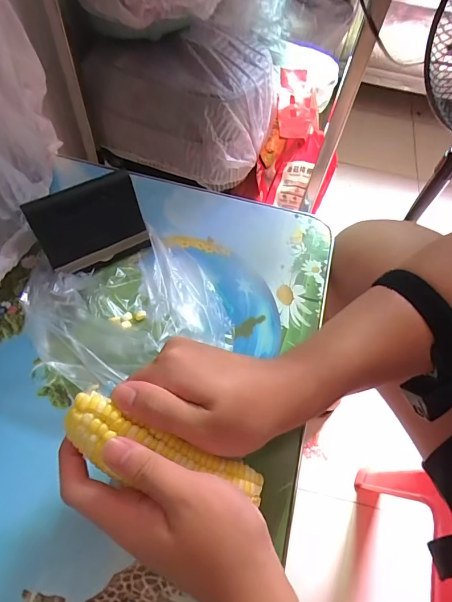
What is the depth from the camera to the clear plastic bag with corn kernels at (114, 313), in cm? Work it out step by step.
Opposite edges: (33, 344), (208, 276)
True size across the line of sight: about 16.7 cm
Size in pixels = sqrt((208 - 33)^2 + (344 - 276)^2) = 188 px
Focal length: about 370 px
Distance from the camera = focal length * true size / size in pixels = 370 * 16.7 / 188 = 32.9 cm
